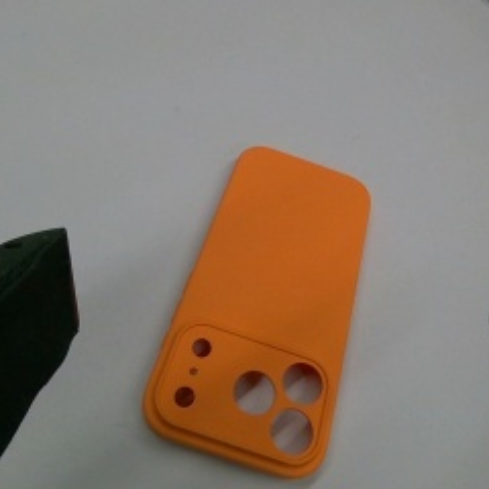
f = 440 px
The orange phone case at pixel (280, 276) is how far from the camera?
20 cm

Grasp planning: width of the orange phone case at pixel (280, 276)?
7 cm

